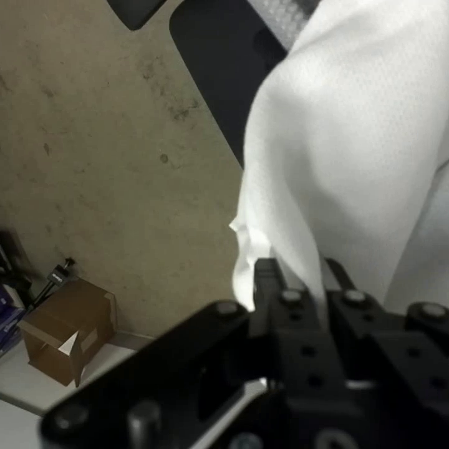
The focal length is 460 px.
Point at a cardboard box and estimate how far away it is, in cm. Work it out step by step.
Pixel: (72, 306)
Edges: (37, 369), (97, 286)
Span in pixels = √((97 - 37)² + (369 - 286)²) = 102 px
True span ≈ 49.1 cm
Depth = focal length × true span / span in pixels = 460 × 49.1 / 102 = 221.4 cm
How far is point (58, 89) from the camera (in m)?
1.684
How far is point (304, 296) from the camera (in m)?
0.129
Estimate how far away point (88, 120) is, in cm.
169.0
